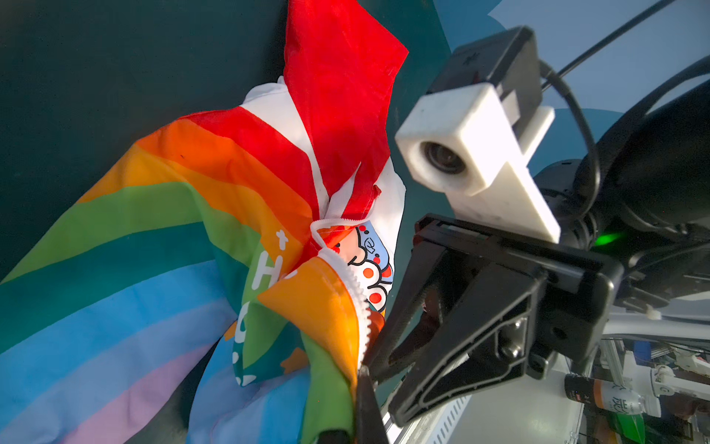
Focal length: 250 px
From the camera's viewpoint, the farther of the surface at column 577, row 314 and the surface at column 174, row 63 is the surface at column 174, row 63.
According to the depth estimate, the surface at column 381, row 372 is 13.3 centimeters from the camera.
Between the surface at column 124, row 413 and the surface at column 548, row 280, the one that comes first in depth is the surface at column 548, row 280.
